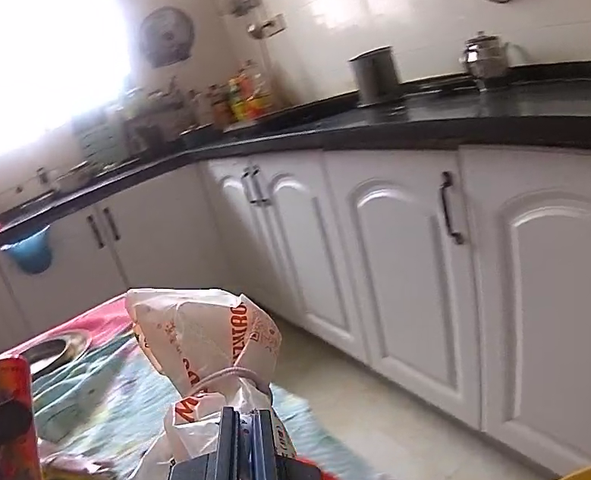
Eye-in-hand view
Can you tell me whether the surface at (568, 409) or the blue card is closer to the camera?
I can't tell, because I don't see any blue card.
